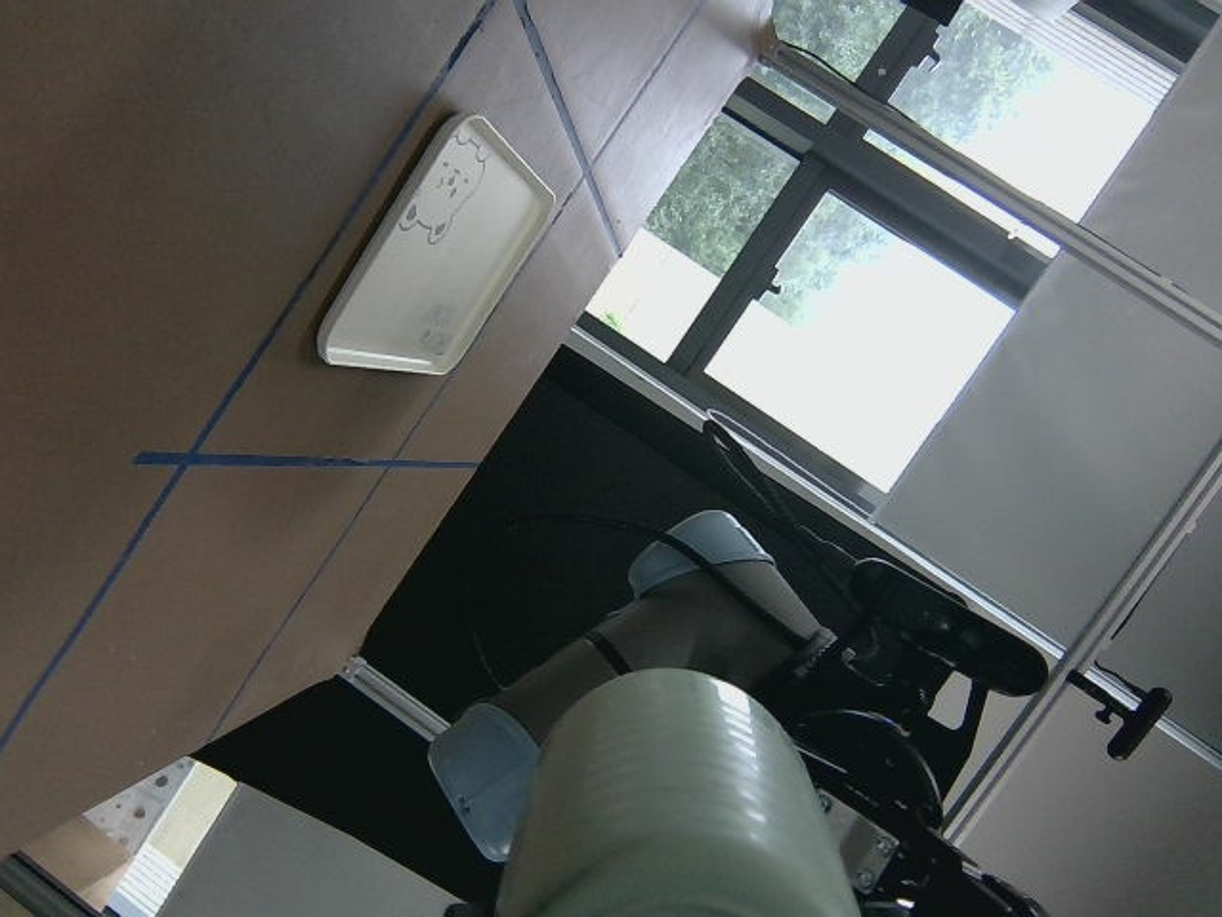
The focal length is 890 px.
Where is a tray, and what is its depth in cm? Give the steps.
Position in the image: (468, 214)
Edge pixels: (376, 367), (510, 147)
Size in pixels = sqrt((510 - 376)**2 + (367 - 147)**2) = 258 px
Actual size ~ 22.3 cm
Depth = focal length * actual size / size in pixels = 890 * 22.3 / 258 = 76.9 cm
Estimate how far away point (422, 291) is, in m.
0.791
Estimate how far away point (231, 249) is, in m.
0.515
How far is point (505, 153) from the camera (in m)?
0.757
